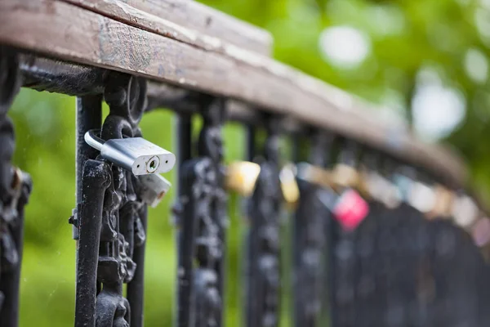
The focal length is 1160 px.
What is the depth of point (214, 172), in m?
1.18
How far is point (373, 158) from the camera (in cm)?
208.9
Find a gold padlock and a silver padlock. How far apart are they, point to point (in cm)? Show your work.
Gold padlock: pixel (289, 185), depth ≈ 147.9 cm
Silver padlock: pixel (133, 154), depth ≈ 91.5 cm
Offset across the image ≈ 14.9 cm
Depth offset = 147.9 - 91.5 = 56.4 cm
Total distance = sqrt(offset across the image^2 + depth offset^2) = sqrt(14.9^2 + 56.4^2) = 58.3 cm
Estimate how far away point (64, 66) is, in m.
0.91
